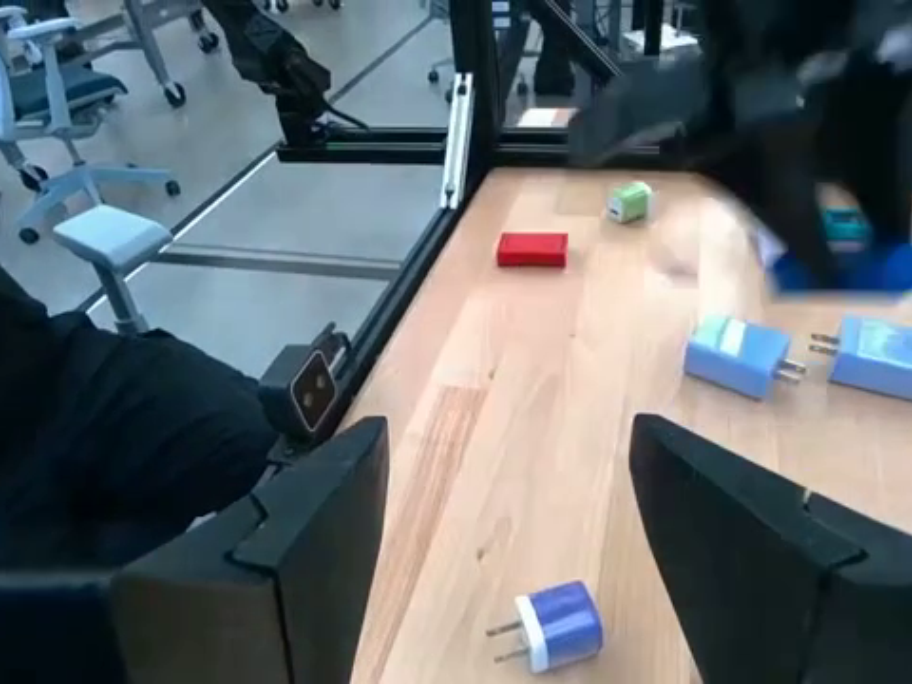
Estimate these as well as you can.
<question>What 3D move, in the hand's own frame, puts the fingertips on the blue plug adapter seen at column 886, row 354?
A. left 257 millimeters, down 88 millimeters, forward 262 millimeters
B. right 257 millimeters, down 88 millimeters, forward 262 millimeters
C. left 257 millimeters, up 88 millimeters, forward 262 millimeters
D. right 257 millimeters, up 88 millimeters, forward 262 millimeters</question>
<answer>B.</answer>
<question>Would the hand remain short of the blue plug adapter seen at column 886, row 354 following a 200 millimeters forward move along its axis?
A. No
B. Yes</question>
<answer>B.</answer>
